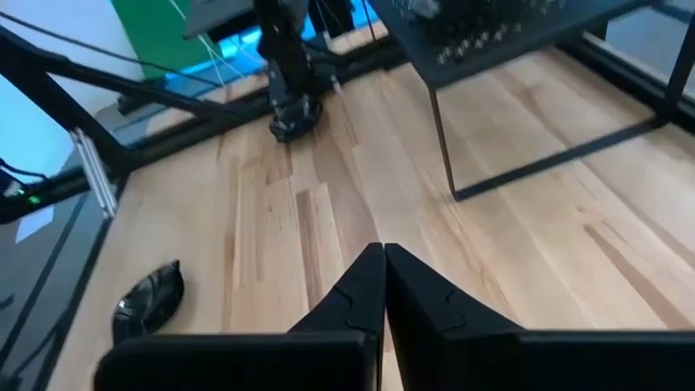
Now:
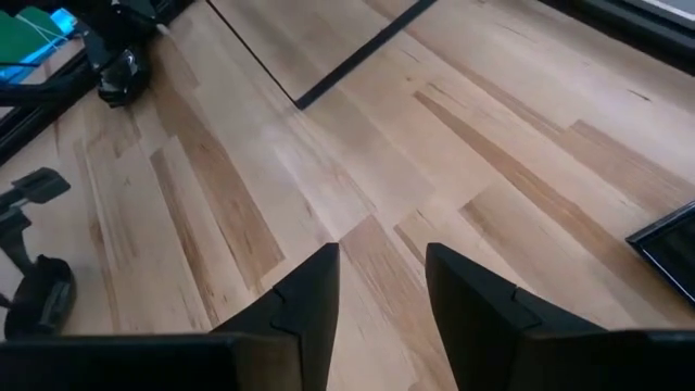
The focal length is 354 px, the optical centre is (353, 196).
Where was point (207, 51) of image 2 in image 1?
[373, 119]
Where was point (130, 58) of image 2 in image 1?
[306, 105]
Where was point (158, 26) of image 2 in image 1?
[334, 85]
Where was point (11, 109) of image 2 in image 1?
[191, 115]
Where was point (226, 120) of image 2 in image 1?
[378, 185]
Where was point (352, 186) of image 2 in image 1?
[499, 296]
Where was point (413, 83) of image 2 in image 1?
[584, 215]
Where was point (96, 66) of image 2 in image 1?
[273, 103]
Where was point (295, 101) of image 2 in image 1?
[455, 191]
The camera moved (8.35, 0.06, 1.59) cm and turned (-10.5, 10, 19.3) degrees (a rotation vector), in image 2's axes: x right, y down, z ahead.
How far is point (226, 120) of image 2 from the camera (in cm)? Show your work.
In image 1: (378, 185)
Lens distortion: small
With the camera's turn undone = (378, 185) rotated by (10.5, -10, -19.3) degrees = (301, 122)
Disparity in x = 301 − 226 = 75 px
Pixels from centre = 301 − 353 = -52 px
Depth = (focal length × move right − pixels from centre × move ahead) ÷ disparity = (354 × 8.35 − (-52) × 1.59) ÷ 75 = (2955.9 − (-82.68)) ÷ 75 = 3038.58 ÷ 75 = 40.5 cm
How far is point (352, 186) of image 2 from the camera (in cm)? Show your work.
In image 1: (499, 296)
Lens distortion: small
With the camera's turn undone = (499, 296) rotated by (10.5, -10, -19.3) degrees = (442, 187)
Disparity in x = 442 − 352 = 90 px
Pixels from centre = 442 − 353 = 89 px
Depth = (focal length × move right − pixels from centre × move ahead) ÷ disparity = (354 × 8.35 − 89 × 1.59) ÷ 90 = (2955.9 − 141.51) ÷ 90 = 2814.39 ÷ 90 = 31.3 cm
